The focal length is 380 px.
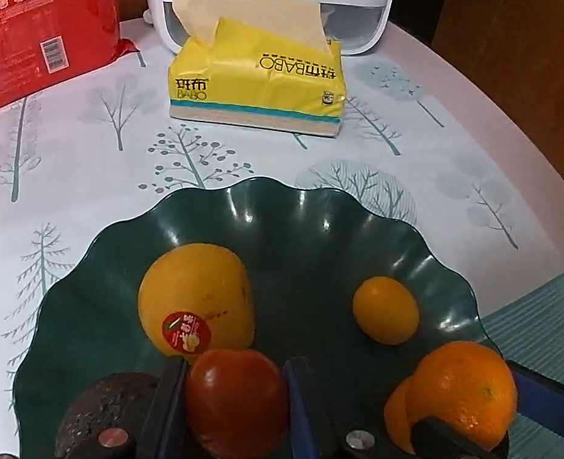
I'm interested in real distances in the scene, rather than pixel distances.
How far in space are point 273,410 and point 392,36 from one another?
517mm

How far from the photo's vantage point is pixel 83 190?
0.23m

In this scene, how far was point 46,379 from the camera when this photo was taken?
13.6cm

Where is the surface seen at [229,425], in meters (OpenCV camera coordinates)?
(-0.013, 0.052, 0.090)

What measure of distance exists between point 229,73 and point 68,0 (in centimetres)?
18.1

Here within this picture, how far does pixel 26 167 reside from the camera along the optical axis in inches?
9.54

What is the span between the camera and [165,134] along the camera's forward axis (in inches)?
10.86

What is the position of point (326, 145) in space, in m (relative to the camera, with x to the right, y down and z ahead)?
(0.036, -0.066, 0.287)

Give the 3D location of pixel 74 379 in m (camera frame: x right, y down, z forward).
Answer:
(-0.095, 0.068, 0.144)

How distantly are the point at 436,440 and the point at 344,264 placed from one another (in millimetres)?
123

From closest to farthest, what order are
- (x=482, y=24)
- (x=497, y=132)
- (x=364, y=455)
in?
(x=364, y=455) < (x=497, y=132) < (x=482, y=24)

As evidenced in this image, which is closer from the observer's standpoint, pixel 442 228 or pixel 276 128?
pixel 442 228

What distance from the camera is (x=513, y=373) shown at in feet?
0.40

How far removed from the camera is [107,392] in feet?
0.34

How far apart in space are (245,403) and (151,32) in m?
0.45

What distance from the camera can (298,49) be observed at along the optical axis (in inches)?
10.50

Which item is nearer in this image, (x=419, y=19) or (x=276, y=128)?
(x=276, y=128)

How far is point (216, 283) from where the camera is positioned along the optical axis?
0.15 metres

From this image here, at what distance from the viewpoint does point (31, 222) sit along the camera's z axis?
0.696 ft

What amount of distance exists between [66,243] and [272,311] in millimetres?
134

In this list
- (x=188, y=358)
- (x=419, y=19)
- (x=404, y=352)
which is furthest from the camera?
(x=419, y=19)

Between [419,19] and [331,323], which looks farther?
[419,19]

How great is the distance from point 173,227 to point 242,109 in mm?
123
